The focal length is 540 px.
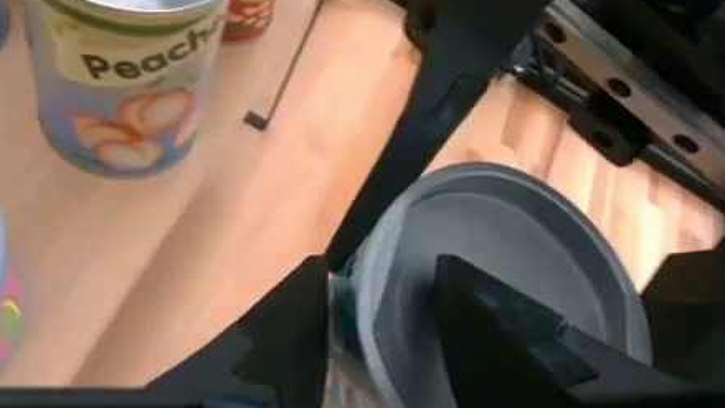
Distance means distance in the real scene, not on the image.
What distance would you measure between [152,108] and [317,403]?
5.36 inches

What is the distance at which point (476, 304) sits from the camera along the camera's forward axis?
0.09 meters

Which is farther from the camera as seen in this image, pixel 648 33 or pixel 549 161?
pixel 549 161

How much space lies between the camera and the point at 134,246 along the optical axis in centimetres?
21.0

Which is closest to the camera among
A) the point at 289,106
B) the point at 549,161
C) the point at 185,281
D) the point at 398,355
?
the point at 398,355

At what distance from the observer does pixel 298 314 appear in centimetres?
7.8

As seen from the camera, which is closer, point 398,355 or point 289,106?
point 398,355

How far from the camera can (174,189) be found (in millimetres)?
228

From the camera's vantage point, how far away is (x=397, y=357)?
0.10m

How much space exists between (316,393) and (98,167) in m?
0.17

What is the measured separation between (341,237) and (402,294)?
0.02 m

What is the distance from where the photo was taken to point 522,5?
0.375 ft

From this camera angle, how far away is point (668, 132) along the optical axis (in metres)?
0.14

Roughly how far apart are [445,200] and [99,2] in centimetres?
10.8

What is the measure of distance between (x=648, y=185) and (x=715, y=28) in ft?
1.80

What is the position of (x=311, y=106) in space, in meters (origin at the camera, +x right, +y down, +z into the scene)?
(-0.046, -0.087, 0.468)

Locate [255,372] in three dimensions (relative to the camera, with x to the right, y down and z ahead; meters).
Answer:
(-0.012, 0.019, 0.061)

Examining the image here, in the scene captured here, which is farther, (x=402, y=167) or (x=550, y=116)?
(x=550, y=116)

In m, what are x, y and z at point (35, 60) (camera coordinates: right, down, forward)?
(-0.110, -0.048, 0.171)

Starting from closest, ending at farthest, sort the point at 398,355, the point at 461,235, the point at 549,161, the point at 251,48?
the point at 398,355, the point at 461,235, the point at 251,48, the point at 549,161

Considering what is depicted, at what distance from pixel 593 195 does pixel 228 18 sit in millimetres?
442

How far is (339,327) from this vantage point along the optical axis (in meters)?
0.10

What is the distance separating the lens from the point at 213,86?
257mm
